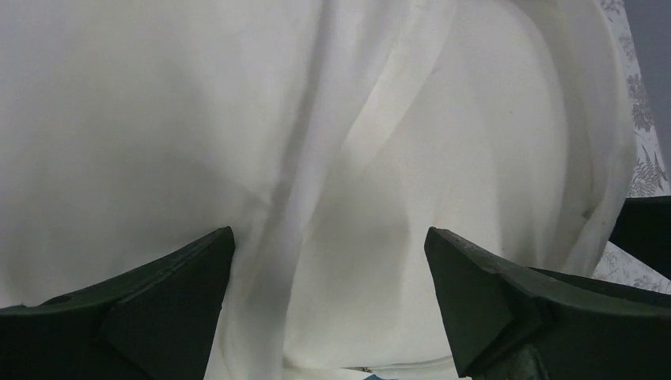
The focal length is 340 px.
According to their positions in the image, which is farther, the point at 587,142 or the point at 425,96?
the point at 587,142

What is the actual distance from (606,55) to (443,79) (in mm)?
108

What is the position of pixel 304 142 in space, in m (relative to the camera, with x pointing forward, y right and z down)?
(0.144, -0.014, -0.021)

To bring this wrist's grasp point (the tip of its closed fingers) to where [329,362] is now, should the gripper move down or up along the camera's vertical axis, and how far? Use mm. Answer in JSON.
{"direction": "down", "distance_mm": 62}

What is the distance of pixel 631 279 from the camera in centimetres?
47.0

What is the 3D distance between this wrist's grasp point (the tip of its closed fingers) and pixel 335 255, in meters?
0.01

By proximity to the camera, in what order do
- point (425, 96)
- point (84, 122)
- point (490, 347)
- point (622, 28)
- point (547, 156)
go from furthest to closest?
point (622, 28) > point (547, 156) > point (425, 96) > point (84, 122) > point (490, 347)

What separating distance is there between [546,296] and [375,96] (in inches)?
4.40

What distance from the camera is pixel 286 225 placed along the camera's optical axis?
0.469 feet

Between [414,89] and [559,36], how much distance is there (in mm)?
106

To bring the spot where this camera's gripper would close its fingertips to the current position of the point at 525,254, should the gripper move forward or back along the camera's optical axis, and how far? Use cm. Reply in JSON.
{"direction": "forward", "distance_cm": 4.5}

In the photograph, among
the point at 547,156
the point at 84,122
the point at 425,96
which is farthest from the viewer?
the point at 547,156

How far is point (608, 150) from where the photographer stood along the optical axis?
0.20 meters

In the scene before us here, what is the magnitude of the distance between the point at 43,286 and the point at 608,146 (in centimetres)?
28.3

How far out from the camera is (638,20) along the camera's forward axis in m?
0.53

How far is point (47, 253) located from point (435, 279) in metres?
0.14

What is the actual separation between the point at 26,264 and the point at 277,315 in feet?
0.30

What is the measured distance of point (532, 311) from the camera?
0.07 metres

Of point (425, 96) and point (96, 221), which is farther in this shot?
point (425, 96)

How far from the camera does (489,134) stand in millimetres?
182

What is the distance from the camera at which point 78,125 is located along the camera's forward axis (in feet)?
0.40

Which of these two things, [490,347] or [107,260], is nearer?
[490,347]

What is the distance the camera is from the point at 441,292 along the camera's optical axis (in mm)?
134

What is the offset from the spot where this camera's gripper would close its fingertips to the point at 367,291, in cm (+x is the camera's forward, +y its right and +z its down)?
(1.4, 1.7, 2.8)

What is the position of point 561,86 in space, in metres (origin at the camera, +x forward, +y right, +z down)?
(0.198, 0.132, -0.063)

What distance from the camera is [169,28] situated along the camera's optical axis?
0.422 feet

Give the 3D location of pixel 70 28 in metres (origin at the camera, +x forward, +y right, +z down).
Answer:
(0.119, -0.095, -0.059)
